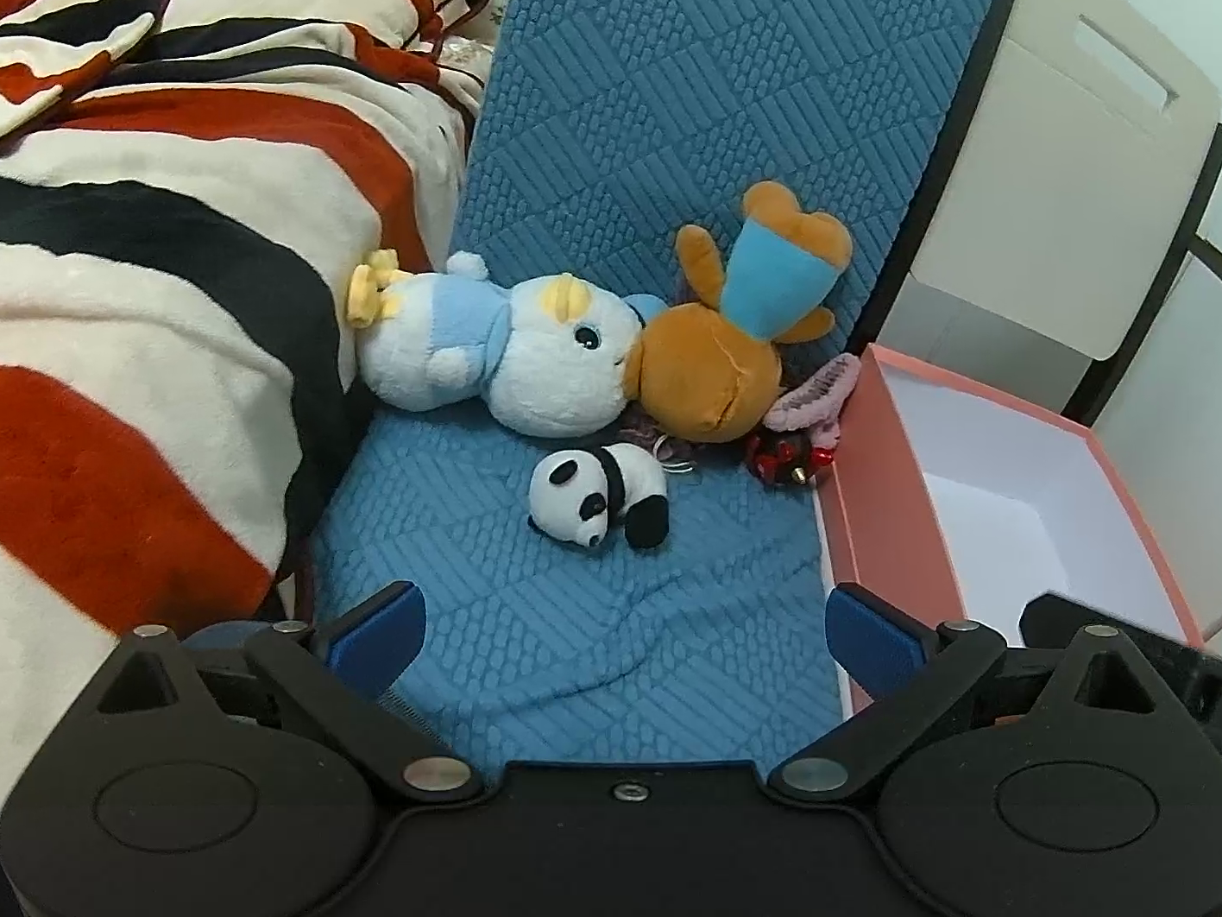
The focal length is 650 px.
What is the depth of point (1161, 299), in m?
0.541
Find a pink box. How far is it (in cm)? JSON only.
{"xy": [960, 500], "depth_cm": 59.0}
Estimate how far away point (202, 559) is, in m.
0.254
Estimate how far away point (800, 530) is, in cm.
51.8
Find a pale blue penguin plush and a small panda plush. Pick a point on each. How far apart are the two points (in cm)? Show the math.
Pale blue penguin plush: at (544, 348), depth ≈ 46.1 cm
Small panda plush: at (582, 492), depth ≈ 41.7 cm
Gap across the image ≈ 10.5 cm
Depth gap = 46.1 − 41.7 = 4.4 cm
Total distance = √(gap across the image² + depth gap²) = √(10.5² + 4.4²) = 11.4 cm
